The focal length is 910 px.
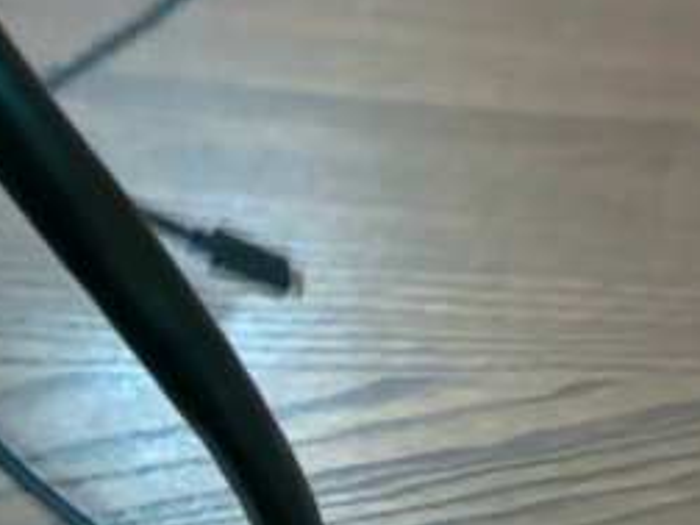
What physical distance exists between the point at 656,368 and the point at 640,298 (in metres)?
0.026

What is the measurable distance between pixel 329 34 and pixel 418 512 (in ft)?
0.524

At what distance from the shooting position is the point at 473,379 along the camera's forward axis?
300 mm

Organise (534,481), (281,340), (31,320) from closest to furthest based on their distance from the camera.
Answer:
1. (31,320)
2. (281,340)
3. (534,481)

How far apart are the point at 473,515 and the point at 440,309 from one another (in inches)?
2.67

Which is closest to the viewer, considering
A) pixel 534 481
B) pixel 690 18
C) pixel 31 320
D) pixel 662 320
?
pixel 31 320

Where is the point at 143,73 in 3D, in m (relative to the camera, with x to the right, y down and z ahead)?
(-0.064, -0.058, 0.281)

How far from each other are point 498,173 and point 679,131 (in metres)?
0.083

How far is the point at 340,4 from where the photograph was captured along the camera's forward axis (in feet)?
1.016

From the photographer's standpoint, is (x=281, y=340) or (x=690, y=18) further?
(x=690, y=18)

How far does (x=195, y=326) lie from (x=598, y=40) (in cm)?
31.3

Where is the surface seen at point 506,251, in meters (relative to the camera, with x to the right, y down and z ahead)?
(0.054, -0.004, 0.314)

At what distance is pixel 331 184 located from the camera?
296mm

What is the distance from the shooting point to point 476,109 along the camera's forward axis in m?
0.321

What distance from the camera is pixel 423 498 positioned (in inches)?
11.25

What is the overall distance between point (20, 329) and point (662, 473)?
222mm

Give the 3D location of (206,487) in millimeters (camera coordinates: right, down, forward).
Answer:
(-42, 66, 263)

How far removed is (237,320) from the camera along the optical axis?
10.87 inches

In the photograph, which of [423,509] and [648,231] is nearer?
[423,509]

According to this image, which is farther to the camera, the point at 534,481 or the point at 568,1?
the point at 568,1

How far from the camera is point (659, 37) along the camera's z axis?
0.356 metres

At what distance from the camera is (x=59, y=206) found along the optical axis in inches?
2.22

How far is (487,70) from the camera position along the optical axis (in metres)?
0.325
